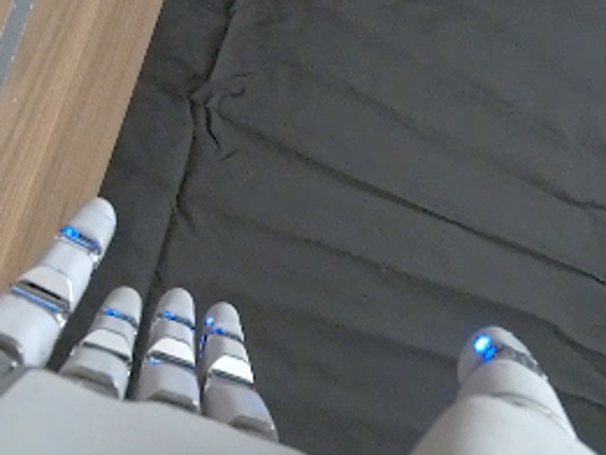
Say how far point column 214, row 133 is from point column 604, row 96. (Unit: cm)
59.0
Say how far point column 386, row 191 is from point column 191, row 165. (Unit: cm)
26.3
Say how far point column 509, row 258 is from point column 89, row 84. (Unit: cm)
59.9
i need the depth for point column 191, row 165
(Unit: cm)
62.2
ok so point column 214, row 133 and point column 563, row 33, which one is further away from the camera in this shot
point column 563, row 33
